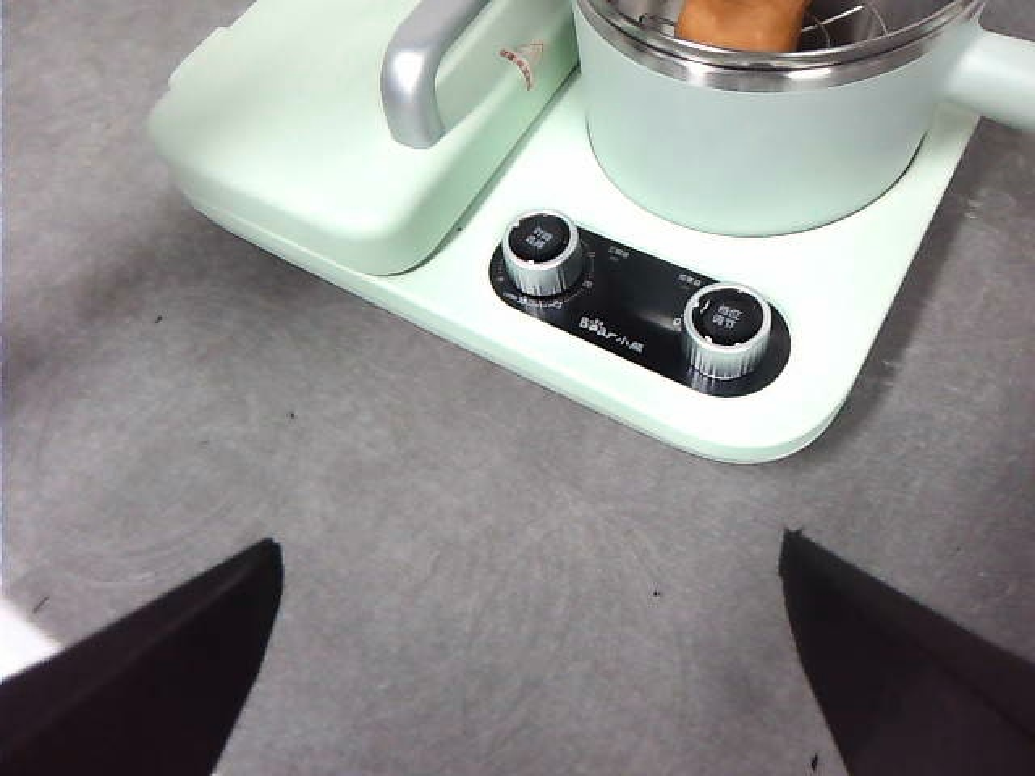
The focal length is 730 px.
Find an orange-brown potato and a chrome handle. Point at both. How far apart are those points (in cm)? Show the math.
Orange-brown potato: pixel (749, 25), depth ≈ 27.7 cm
Chrome handle: pixel (418, 47), depth ≈ 29.8 cm
Offset in the image plane ≈ 12.9 cm
Depth offset = 29.8 − 27.7 = 2.1 cm
Straight-line distance = √(offset in the image plane² + depth offset²) = √(12.9² + 2.1²) = 13.1 cm
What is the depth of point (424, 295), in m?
0.326
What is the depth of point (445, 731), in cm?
29.6
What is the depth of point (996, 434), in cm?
31.6
